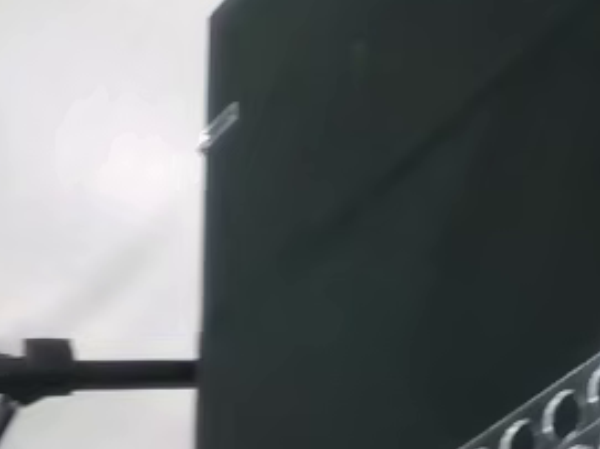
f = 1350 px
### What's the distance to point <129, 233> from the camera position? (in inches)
115.8 in

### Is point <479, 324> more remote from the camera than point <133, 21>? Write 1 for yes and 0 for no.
0

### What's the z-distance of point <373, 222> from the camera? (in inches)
31.3 in

